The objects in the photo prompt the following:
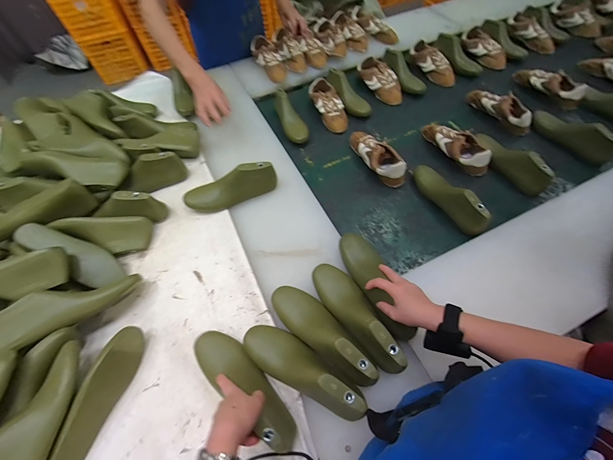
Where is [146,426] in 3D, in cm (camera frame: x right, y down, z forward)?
(-29.4, 36.0, 48.6)

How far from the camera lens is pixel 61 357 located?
1.583ft

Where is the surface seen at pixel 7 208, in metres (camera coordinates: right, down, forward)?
(-0.753, -0.055, 0.667)

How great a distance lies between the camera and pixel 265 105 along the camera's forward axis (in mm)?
1001

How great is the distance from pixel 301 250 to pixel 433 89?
2.914 ft

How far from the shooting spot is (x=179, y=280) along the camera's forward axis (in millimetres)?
626

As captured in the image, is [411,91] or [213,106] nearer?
[213,106]

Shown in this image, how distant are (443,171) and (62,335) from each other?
1058 millimetres

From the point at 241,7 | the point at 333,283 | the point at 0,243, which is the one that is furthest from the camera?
the point at 241,7

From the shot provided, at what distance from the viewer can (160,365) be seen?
1.763 feet

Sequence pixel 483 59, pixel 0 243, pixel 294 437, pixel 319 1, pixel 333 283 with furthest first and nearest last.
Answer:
pixel 319 1 → pixel 483 59 → pixel 0 243 → pixel 333 283 → pixel 294 437

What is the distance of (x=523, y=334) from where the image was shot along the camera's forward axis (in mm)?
369

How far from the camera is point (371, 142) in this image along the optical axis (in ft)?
2.686

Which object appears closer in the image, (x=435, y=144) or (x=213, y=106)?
(x=213, y=106)

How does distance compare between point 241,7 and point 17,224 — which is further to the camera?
point 241,7

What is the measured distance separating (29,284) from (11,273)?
0.034 metres

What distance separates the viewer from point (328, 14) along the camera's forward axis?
1672 millimetres

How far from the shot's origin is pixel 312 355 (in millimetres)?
502

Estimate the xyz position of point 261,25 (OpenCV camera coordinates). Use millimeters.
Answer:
(-190, -853, 1108)

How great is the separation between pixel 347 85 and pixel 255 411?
39.90 inches

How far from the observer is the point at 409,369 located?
0.509m

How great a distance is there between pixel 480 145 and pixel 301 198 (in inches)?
22.88

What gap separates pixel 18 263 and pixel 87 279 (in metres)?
0.117
